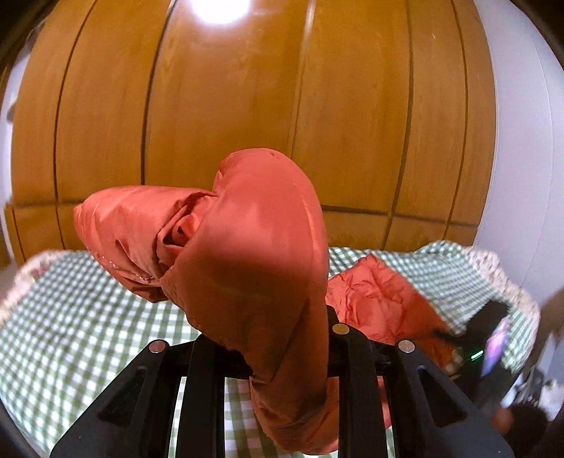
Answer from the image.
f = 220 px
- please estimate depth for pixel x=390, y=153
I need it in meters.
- 0.598 m.
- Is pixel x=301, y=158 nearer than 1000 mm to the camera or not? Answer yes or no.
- Yes.
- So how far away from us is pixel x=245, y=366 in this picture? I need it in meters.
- 0.069 m.
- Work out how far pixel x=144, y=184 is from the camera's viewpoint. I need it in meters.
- 0.494 m.
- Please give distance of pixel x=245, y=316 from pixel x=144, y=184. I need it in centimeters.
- 58.4 cm.
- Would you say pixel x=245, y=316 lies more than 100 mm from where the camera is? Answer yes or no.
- No.
